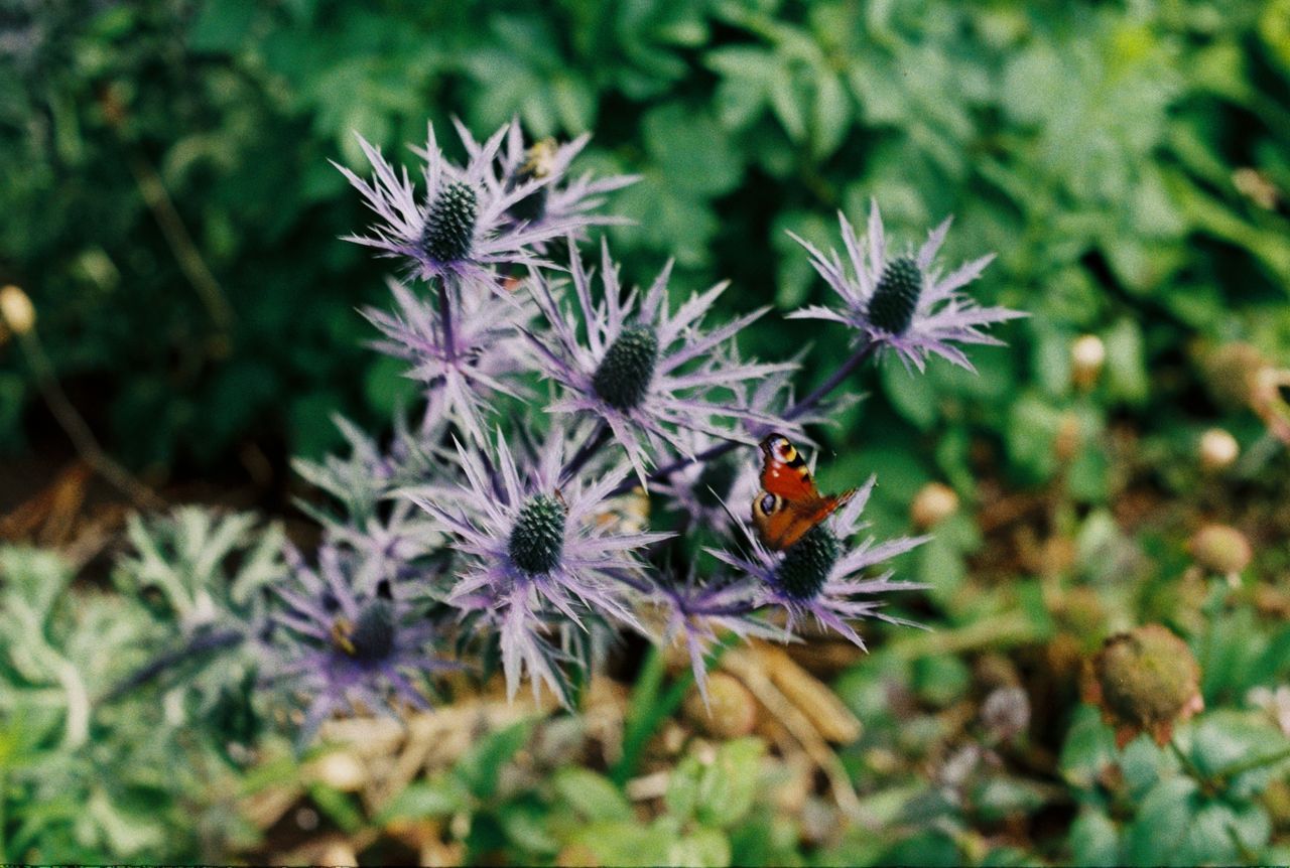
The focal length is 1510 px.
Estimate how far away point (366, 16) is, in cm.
63.7
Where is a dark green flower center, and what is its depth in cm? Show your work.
Pixel: (627, 368)
Opposite edges: (612, 407), (646, 325)
Span in pixels = sqrt((646 - 612)^2 + (407 - 325)^2) = 89 px
Actual span ≈ 2.3 cm
Depth = focal length * actual span / span in pixels = 1510 * 2.3 / 89 = 39.0 cm
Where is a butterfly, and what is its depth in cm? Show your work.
Pixel: (788, 495)
Opposite edges: (781, 435), (795, 542)
Span in pixels = sqrt((795 - 781)^2 + (542 - 435)^2) = 108 px
Actual span ≈ 2.7 cm
Depth = focal length * actual span / span in pixels = 1510 * 2.7 / 108 = 37.8 cm
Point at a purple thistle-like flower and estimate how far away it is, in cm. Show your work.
Pixel: (535, 554)
Opposite edges: (500, 432), (566, 698)
Span in pixels = sqrt((566 - 500)^2 + (698 - 432)^2) = 274 px
Actual span ≈ 7.1 cm
Depth = focal length * actual span / span in pixels = 1510 * 7.1 / 274 = 39.1 cm
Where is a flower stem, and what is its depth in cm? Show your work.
Pixel: (788, 417)
Opposite edges: (613, 491), (874, 347)
Span in pixels = sqrt((874 - 613)^2 + (491 - 347)^2) = 298 px
Actual span ≈ 8.3 cm
Depth = focal length * actual span / span in pixels = 1510 * 8.3 / 298 = 42.1 cm
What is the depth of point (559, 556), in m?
0.390
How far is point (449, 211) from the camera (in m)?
0.386
